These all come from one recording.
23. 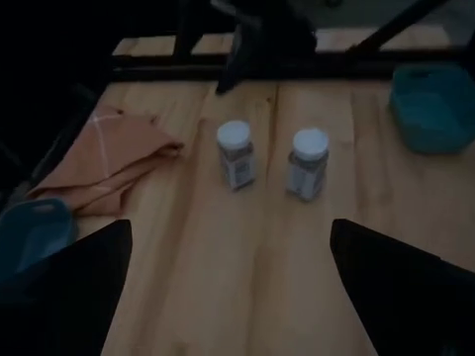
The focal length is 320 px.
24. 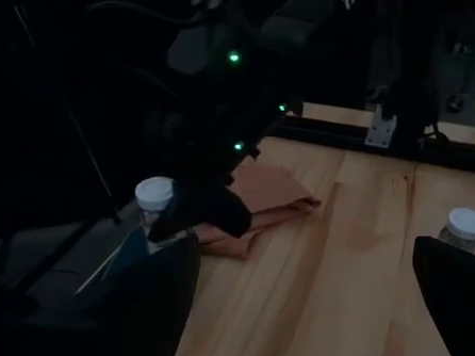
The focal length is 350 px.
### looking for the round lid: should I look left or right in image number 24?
Right

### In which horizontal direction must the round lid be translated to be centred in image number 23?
Left

